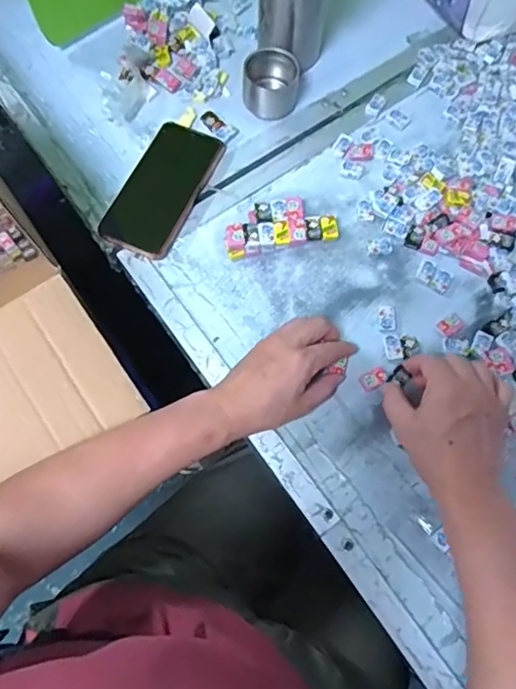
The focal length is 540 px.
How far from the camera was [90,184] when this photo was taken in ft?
2.024

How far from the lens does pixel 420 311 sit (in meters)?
0.563

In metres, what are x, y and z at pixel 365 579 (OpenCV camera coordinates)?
(0.095, 0.208, 0.479)

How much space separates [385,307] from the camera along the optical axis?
0.563 meters

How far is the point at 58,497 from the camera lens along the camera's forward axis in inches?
15.50

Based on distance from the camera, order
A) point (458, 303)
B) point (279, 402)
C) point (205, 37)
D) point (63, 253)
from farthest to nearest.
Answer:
point (63, 253), point (205, 37), point (458, 303), point (279, 402)

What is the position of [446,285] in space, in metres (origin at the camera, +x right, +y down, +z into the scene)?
(0.200, -0.063, 0.574)

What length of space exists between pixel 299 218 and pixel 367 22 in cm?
30.8

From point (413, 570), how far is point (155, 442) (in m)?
0.257

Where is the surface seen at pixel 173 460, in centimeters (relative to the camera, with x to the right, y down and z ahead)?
(-6.9, 9.5, 44.4)

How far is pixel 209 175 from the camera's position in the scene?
62.0 centimetres

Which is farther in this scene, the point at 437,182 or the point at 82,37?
the point at 82,37

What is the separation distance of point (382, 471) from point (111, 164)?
447 mm

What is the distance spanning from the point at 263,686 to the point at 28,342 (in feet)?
1.139

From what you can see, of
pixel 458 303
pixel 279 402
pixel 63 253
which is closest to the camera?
pixel 279 402

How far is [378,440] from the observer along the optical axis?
52.1 centimetres

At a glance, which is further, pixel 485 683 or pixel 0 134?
pixel 0 134

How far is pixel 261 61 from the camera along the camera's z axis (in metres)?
0.615

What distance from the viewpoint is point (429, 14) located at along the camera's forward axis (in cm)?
68.9

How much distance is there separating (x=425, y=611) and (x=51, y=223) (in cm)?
127.6

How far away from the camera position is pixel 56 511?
1.269ft

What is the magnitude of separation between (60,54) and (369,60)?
0.381 meters

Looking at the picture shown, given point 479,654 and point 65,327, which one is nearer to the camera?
point 479,654
